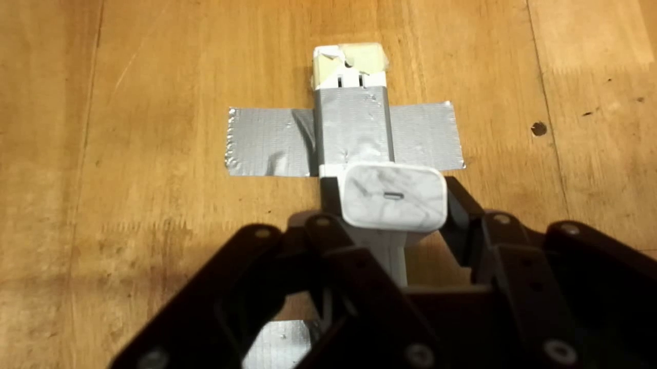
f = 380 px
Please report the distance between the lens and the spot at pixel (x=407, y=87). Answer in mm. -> 264 mm
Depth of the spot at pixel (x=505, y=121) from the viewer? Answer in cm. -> 25.6 cm
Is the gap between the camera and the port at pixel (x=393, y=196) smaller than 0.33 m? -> yes
